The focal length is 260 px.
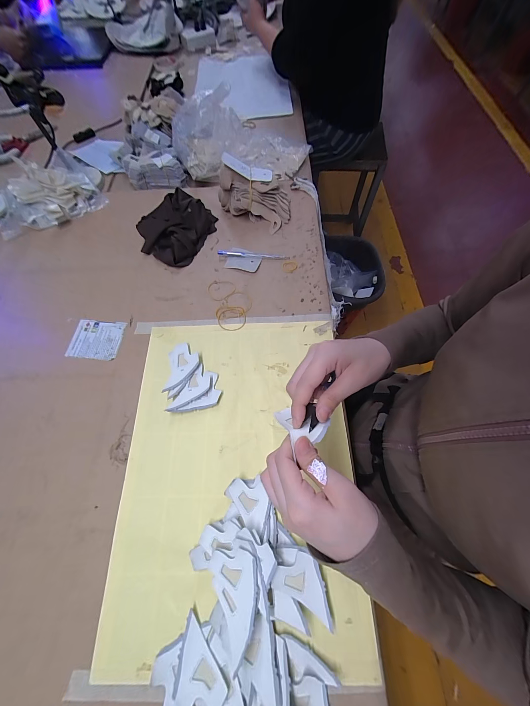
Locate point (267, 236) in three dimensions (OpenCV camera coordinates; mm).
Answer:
(5, -238, 530)

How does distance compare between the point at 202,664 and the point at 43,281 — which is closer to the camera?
the point at 202,664

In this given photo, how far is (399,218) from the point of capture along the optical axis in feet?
5.14

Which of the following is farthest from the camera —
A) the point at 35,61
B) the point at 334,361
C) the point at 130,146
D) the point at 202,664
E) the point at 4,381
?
the point at 35,61

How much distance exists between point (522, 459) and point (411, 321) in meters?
0.21

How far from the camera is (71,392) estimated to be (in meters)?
0.41

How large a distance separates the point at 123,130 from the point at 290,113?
507 millimetres

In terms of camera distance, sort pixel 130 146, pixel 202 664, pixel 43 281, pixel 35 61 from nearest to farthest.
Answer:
pixel 202 664, pixel 43 281, pixel 130 146, pixel 35 61

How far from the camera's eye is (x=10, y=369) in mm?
428

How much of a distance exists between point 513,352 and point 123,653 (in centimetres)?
49.6

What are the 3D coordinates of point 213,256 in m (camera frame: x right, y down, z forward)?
(-0.102, -0.192, 0.516)

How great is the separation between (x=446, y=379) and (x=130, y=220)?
0.61 metres

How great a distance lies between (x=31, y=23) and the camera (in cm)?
92.1

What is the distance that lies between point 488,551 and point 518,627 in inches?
4.80

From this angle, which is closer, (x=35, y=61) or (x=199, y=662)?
(x=199, y=662)

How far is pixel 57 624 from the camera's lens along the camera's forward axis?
0.988 feet

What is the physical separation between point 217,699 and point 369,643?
0.552ft

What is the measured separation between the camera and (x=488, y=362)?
0.22m

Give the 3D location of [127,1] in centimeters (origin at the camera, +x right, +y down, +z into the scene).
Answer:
(-66.3, -169.3, 125.1)

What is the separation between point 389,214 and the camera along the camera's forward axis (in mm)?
1557

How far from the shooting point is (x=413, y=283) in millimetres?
1381

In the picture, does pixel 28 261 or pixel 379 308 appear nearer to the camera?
pixel 28 261

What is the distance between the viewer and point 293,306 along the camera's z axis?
1.527 ft
